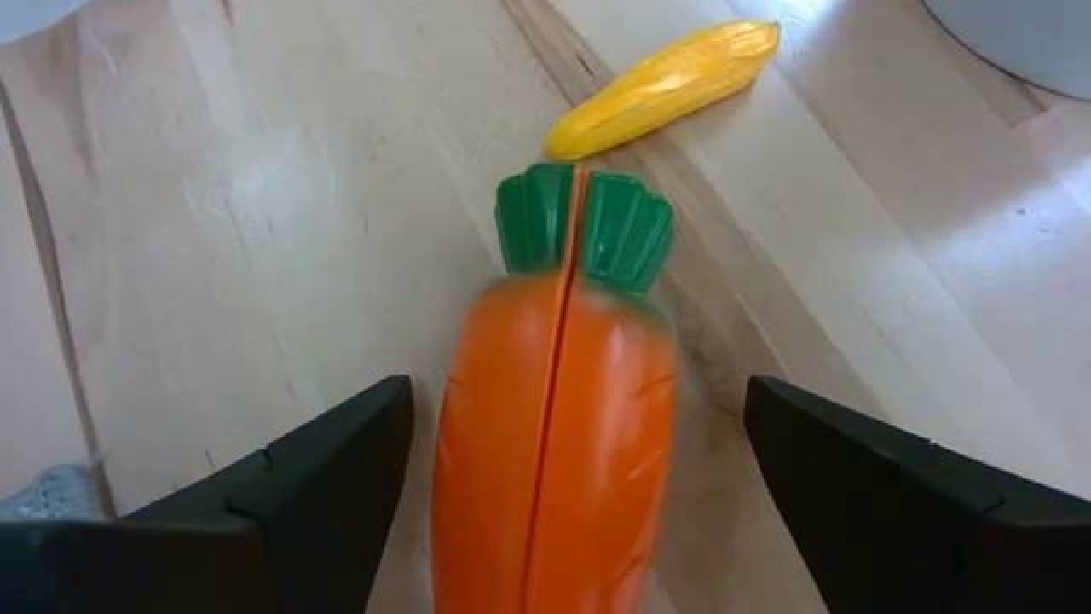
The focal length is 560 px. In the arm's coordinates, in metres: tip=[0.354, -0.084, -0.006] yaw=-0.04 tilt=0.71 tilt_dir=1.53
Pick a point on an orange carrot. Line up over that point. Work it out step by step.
Orange carrot: pixel (554, 452)
Going straight down, the gripper lands at: (597, 398)
Gap right in the image ≈ -0.008 m
Gap up in the image ≈ -0.013 m
Image right, in the arm's axes = (cos(yaw), sin(yaw)) = (cos(-0.04), sin(-0.04)) = (0.999, -0.040)
Image up, in the arm's axes = (-sin(yaw), cos(yaw)) = (0.040, 0.999)
Move = gap right × image right + gap up × image up = -0.008 × (0.999, -0.040) + (-0.013) × (0.040, 0.999) = (-0.009, -0.013) m
Goal = tip + move = (0.354, -0.084) + (-0.009, -0.013) = (0.345, -0.097) m
Length of the move = √((-0.009)² + (-0.013)²) = 0.016 m
Lined up before moving (within 0.02 m)? 0.016 < 0.02, so yes
